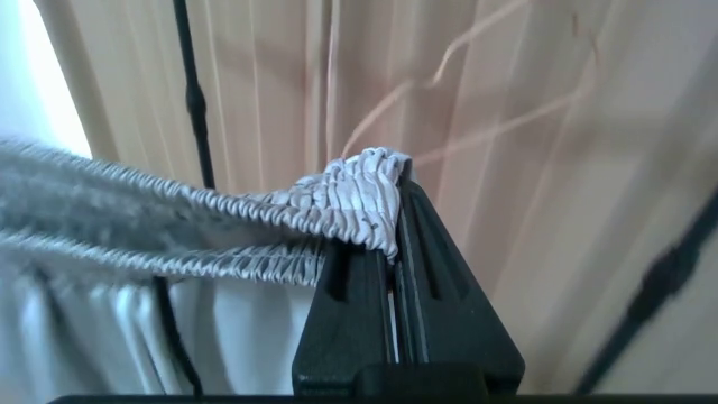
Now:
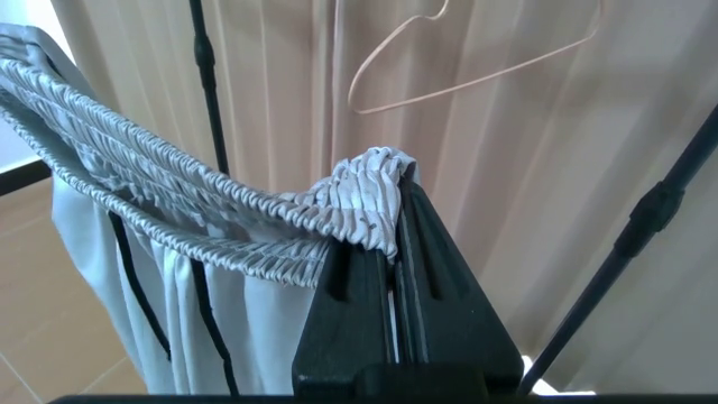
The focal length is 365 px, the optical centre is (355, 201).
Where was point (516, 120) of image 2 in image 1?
[513, 168]
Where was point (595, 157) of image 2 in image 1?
[594, 206]
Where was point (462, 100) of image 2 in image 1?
[458, 146]
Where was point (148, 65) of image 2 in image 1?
[141, 104]
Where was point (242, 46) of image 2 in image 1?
[236, 89]
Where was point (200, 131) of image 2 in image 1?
[190, 171]
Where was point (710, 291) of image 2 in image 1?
out of view
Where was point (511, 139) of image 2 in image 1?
[507, 186]
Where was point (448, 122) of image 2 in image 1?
[443, 168]
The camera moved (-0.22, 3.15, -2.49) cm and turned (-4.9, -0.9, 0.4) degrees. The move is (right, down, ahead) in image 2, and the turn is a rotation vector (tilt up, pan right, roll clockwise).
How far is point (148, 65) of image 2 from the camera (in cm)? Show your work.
Match in image 1: (141, 104)
Lens distortion: small
Without the rotation = (141, 104) rotated by (4.9, 0.9, -0.4) degrees = (142, 72)
Shift in y = 72 - 65 = 7 px, too small to triangulate
Depth ≈ 103.2 cm
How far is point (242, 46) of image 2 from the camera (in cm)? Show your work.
Match in image 1: (236, 89)
Lens distortion: small
Without the rotation = (236, 89) rotated by (4.9, 0.9, -0.4) degrees = (238, 55)
Shift in y = 55 - 46 = 9 px, too small to triangulate
Depth ≈ 84.2 cm
